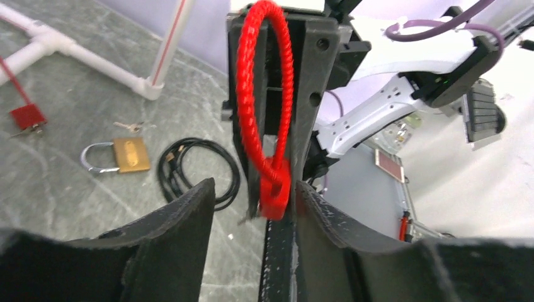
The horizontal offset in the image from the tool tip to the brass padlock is 22.5cm left.
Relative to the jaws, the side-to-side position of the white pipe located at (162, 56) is 18.2cm left.
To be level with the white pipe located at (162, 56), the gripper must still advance 35.1cm.
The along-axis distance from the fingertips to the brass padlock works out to 20.0cm.
